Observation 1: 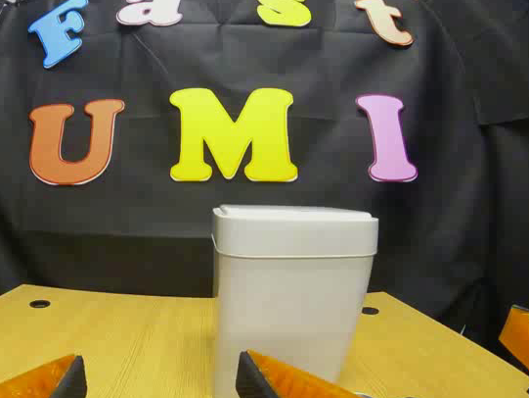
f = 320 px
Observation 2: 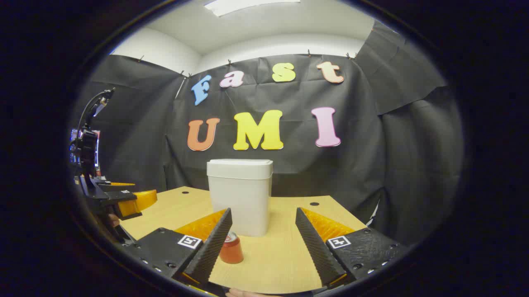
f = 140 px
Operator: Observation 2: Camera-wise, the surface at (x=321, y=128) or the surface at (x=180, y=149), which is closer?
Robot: surface at (x=321, y=128)
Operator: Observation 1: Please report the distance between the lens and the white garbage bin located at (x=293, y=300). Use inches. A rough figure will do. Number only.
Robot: 12
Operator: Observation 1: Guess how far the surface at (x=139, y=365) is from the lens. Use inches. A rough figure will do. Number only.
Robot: 15
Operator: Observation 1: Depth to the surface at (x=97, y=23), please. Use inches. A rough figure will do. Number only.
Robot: 30
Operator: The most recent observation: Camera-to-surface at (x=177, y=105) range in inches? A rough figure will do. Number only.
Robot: 40
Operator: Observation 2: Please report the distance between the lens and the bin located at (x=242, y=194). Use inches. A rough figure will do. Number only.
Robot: 14
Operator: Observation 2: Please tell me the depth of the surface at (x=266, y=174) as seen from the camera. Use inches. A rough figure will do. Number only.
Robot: 14
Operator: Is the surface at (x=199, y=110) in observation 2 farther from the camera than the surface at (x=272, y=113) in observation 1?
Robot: yes
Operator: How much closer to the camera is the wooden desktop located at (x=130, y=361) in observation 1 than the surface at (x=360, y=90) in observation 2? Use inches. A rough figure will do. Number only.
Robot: 11
